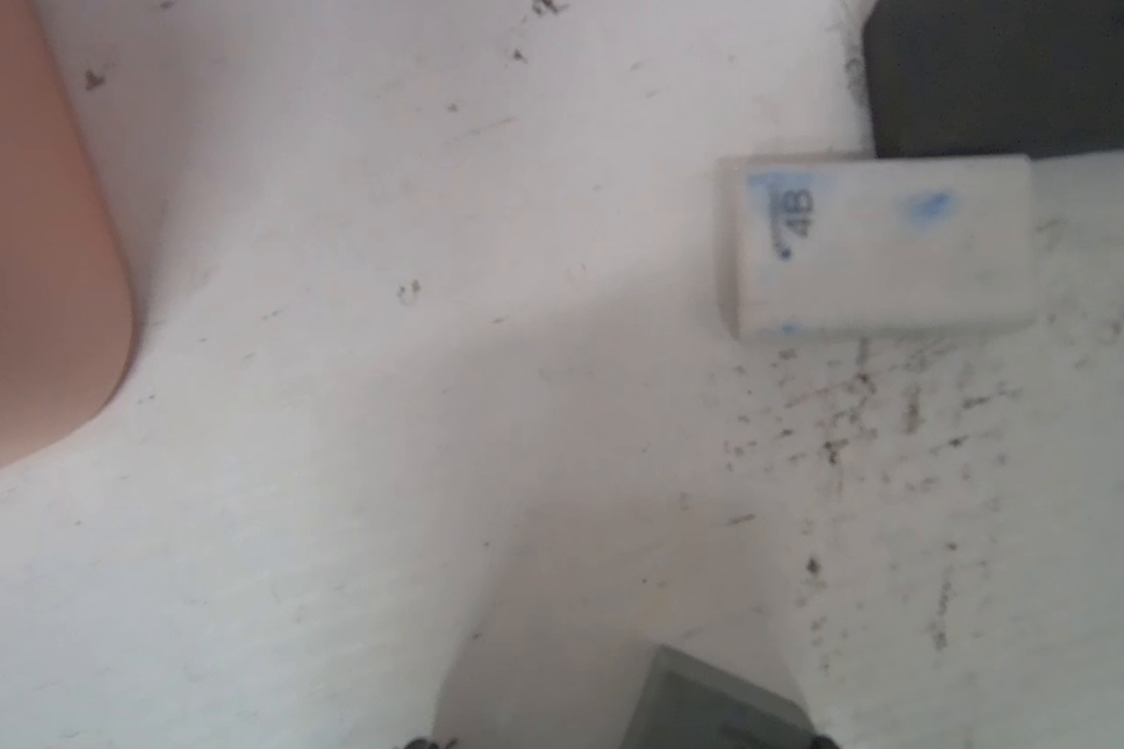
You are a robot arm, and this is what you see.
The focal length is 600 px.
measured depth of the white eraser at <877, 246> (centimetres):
9.1
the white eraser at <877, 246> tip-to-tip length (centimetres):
4.5
